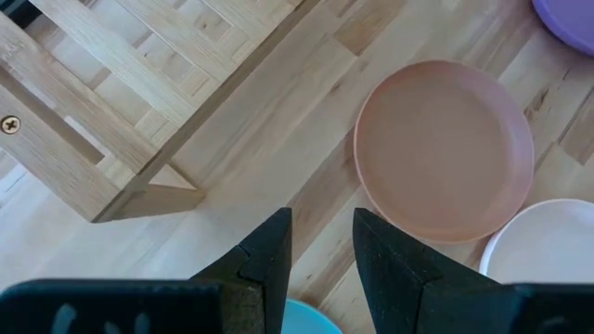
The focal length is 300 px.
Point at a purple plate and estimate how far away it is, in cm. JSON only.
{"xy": [576, 18], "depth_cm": 34.8}
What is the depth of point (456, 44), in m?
0.34
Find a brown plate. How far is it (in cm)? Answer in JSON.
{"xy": [444, 147], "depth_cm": 32.2}
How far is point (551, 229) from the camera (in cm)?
31.9
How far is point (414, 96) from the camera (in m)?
0.33
